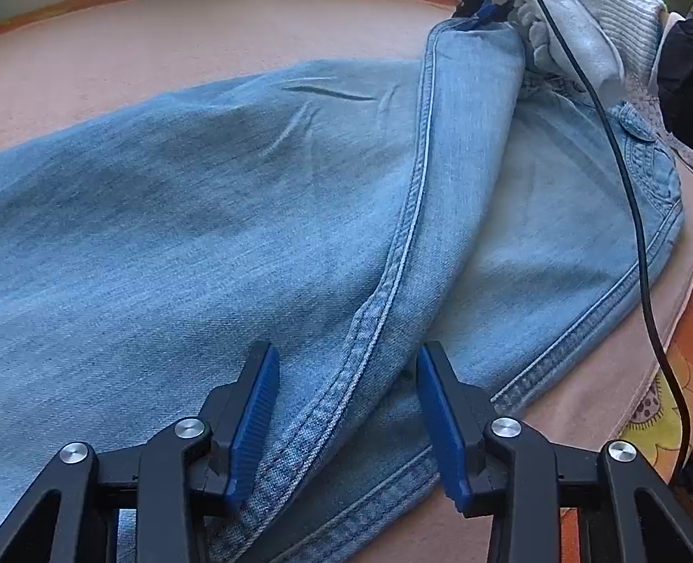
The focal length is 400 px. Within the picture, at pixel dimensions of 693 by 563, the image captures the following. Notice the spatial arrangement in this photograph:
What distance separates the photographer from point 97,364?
4.04 inches

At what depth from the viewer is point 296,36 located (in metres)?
0.288

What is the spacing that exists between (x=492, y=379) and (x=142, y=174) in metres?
0.155

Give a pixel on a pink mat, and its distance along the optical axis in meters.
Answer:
[226, 31], 0.269 meters

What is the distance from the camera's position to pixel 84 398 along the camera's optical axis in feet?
0.316

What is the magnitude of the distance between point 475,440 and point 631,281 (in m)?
0.187

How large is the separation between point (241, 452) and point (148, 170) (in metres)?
0.120

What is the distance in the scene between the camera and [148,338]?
11.1 cm

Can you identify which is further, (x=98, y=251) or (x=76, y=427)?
(x=98, y=251)

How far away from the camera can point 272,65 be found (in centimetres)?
24.5

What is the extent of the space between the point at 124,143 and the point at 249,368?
0.372 ft

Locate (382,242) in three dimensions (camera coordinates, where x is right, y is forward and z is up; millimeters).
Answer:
(13, 149, 15)

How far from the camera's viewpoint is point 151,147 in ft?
0.486

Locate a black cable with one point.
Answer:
(636, 220)

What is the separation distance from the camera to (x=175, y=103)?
0.164 metres

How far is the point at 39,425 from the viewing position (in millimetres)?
87

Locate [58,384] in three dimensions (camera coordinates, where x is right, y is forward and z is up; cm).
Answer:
(-8.6, 9.5, -3.3)

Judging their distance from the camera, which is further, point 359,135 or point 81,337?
point 359,135

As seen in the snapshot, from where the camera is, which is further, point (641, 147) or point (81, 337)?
point (641, 147)
